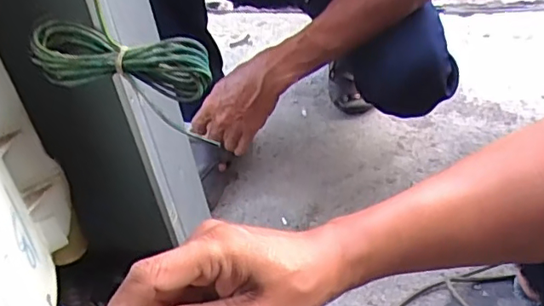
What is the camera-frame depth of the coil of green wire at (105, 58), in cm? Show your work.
Edge pixels: (29, 48), (211, 74)
Actual size across the line of sight ~ 12.4 cm
Size in the image = sqrt((211 - 29)**2 + (74 - 48)**2) = 184 px
Focal length ~ 560 px
Distance from the camera = focal length * actual size / size in the image = 560 * 12.4 / 184 = 37.7 cm
